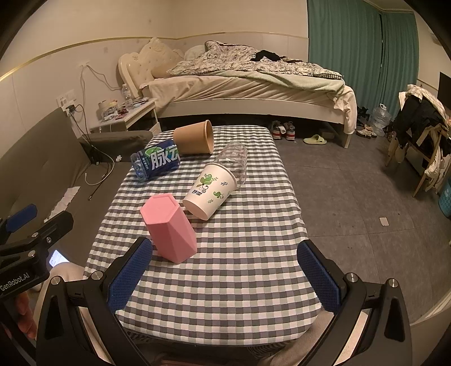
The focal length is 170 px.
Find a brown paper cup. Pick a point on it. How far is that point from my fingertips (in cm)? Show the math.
Where the fingertips would meet: pixel (226, 237), depth ≈ 12.9 cm
Brown paper cup: pixel (194, 140), depth ≈ 40.2 cm
Forward = object depth - fingertip depth = 40.2 - 12.9 = 27.3 cm
Right of the fingertips ≈ -7.4 cm
Down from the fingertips ≈ -15.3 cm
Total distance = √(forward² + right² + down²) = √(27.3² + (-7.4)² + (-15.3)²) = 32.2 cm
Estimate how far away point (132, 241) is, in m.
0.270
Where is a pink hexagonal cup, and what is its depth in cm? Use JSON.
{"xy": [169, 228], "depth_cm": 19.6}
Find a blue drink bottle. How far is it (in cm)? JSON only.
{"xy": [156, 162], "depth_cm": 36.6}
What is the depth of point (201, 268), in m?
0.238
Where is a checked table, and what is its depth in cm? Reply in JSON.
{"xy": [240, 267], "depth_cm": 23.7}
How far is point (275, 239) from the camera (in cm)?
26.5
